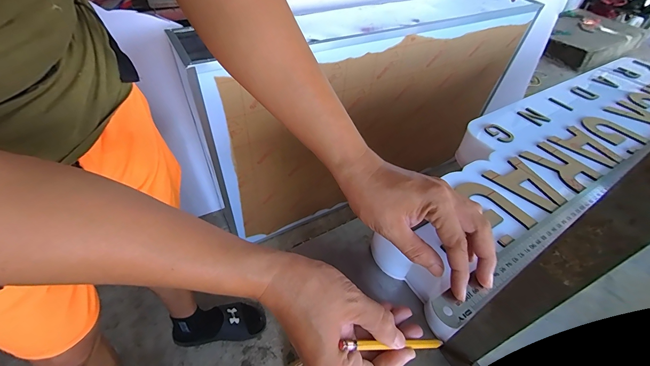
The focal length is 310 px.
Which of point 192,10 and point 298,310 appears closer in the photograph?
point 298,310

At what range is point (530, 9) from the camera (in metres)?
1.11

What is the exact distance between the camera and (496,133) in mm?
452

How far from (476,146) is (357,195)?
0.25 m

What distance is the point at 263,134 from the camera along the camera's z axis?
2.871 feet

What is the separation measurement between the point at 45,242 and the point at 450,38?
3.585 feet

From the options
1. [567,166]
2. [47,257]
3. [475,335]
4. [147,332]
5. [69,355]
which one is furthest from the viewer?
[147,332]

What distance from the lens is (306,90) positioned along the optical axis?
0.936 ft

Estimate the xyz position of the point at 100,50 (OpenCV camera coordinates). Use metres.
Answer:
(-0.313, -0.184, 0.424)

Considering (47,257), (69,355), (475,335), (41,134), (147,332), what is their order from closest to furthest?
1. (47,257)
2. (475,335)
3. (41,134)
4. (69,355)
5. (147,332)

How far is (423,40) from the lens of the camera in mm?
928

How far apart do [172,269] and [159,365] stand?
0.94m

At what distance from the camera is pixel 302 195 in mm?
1182

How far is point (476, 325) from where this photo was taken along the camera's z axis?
0.25 metres

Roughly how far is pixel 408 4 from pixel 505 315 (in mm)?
1113

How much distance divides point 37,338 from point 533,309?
2.023 ft

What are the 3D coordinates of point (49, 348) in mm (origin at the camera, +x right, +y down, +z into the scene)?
(-404, 242, 448)

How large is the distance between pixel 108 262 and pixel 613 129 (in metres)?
0.68

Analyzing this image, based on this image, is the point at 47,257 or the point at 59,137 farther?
the point at 59,137

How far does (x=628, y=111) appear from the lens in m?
0.52

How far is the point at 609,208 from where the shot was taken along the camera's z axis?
146 mm

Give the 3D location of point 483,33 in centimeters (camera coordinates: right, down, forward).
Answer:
(53.4, -50.5, 103.0)

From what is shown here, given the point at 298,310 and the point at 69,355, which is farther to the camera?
the point at 69,355
